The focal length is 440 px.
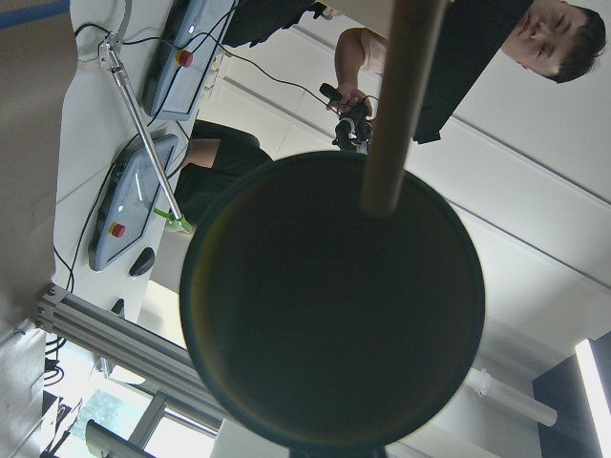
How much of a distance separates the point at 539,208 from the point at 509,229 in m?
0.20

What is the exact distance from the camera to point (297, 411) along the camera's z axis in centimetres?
13.6

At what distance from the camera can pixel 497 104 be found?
2.17 m

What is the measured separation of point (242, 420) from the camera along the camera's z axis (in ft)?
0.42

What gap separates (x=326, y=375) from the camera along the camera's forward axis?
0.14 m

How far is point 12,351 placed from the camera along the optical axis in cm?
57.6

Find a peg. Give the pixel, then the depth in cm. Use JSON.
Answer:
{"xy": [396, 106], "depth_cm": 9.9}

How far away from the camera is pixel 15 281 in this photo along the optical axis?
1.611 feet

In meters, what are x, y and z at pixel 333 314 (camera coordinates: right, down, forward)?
(0.009, 0.028, 0.151)

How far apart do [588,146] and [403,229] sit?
246.5 cm

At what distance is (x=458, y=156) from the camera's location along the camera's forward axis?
2372 mm

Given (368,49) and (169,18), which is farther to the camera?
(368,49)

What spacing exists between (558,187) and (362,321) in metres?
2.54

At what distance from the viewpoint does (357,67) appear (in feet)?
4.29

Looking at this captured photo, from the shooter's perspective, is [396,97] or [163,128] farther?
[163,128]

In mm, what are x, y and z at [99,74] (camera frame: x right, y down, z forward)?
(-303, -231, 652)

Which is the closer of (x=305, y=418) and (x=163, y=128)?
(x=305, y=418)
